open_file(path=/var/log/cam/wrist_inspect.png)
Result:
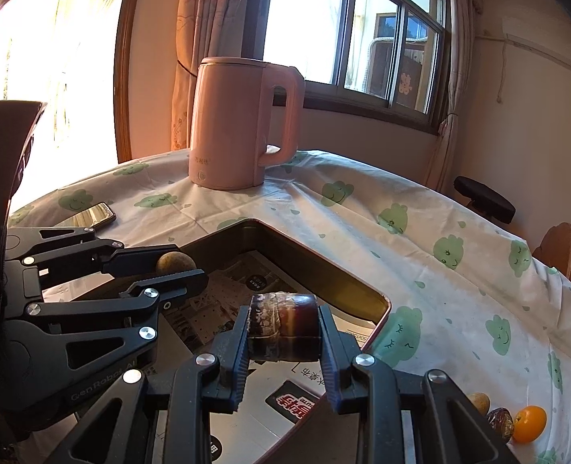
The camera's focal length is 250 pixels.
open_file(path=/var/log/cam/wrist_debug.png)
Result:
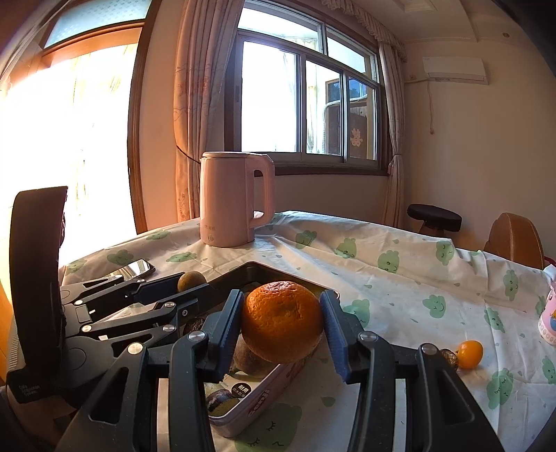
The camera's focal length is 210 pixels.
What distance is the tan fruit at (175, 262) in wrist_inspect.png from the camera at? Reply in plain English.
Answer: The camera sees the tan fruit at (175, 262) in wrist_inspect.png at a depth of 140 mm.
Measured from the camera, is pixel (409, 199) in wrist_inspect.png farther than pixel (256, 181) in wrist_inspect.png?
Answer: No.
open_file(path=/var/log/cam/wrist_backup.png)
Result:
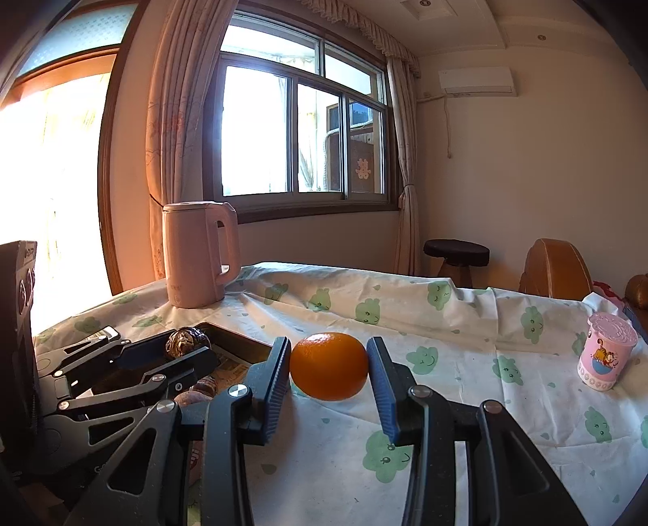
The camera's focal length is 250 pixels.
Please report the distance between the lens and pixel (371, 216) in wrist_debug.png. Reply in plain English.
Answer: Looking through the camera, pixel (371, 216) in wrist_debug.png is about 2103 mm away.
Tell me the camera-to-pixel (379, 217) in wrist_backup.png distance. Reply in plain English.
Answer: Measured from the camera, pixel (379, 217) in wrist_backup.png is 2121 mm away.
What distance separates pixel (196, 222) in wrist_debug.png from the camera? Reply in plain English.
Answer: Measured from the camera, pixel (196, 222) in wrist_debug.png is 578 mm away.
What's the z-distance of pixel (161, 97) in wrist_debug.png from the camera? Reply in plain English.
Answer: Seen from the camera, pixel (161, 97) in wrist_debug.png lies at a depth of 787 mm.
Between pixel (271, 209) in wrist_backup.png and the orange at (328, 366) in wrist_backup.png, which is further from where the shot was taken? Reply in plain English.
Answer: Ranking the orange at (328, 366) in wrist_backup.png and pixel (271, 209) in wrist_backup.png by depth, the farther comes out as pixel (271, 209) in wrist_backup.png.
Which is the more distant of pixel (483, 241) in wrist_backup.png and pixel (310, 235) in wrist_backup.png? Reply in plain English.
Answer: Comparing pixel (310, 235) in wrist_backup.png and pixel (483, 241) in wrist_backup.png, the more distant object is pixel (483, 241) in wrist_backup.png.
